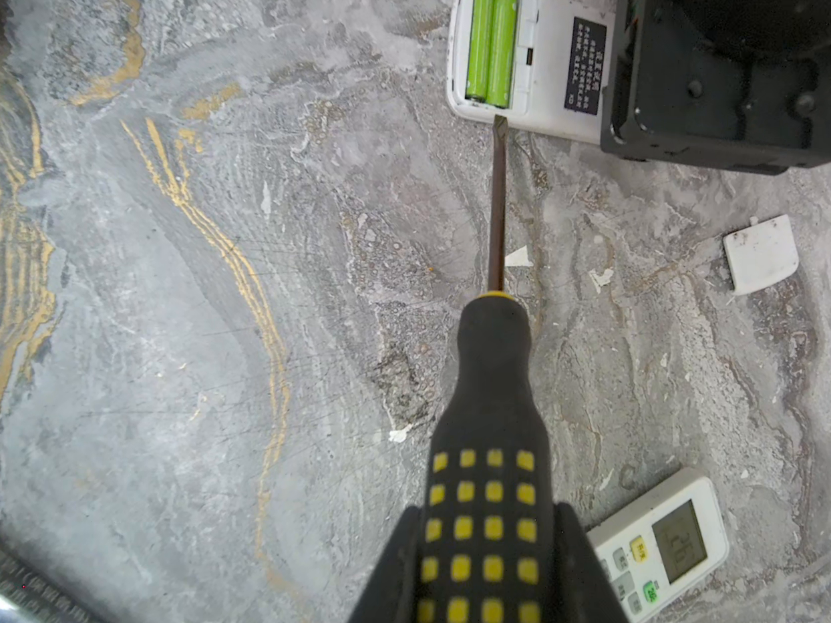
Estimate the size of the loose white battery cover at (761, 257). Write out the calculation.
Physical span ≈ 3.8 cm
Endpoints: (752, 220), (769, 286)
Span in the image = √((769 − 752)² + (286 − 220)²) = 68 px
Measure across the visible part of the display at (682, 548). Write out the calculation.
Physical span ≈ 3.4 cm
Endpoints: (671, 512), (689, 570)
Span in the image = √((689 − 671)² + (570 − 512)²) = 61 px
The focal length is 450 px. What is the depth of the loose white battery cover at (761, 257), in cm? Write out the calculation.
Depth = focal length × physical span / span in the image = 450 × 3.8 / 68 = 25.1 cm
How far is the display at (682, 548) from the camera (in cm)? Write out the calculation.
Depth = focal length × physical span / span in the image = 450 × 3.4 / 61 = 25.1 cm
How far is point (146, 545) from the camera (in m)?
0.177
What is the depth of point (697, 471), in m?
0.247
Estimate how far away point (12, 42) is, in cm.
15.4
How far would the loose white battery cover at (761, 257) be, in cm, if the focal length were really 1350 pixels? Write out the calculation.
Depth = focal length × physical span / span in the image = 1350 × 3.8 / 68 = 75.4 cm
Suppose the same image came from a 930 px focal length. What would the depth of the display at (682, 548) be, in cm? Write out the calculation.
Depth = focal length × physical span / span in the image = 930 × 3.4 / 61 = 51.8 cm
